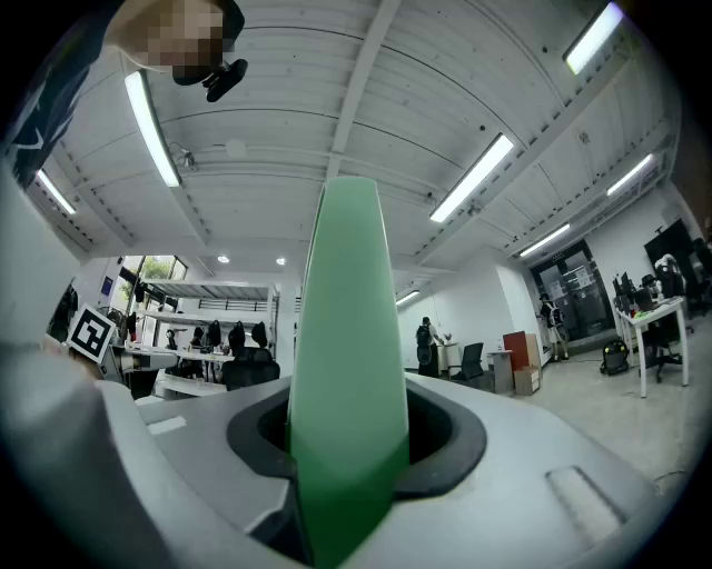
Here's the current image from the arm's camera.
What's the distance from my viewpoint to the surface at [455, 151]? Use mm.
1371 mm

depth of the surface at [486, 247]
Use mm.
2896 mm

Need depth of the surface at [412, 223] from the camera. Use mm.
2480 mm

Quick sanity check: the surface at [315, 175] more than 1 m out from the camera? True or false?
true

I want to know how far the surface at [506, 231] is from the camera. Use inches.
98.2 in

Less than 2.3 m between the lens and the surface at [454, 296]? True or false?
false

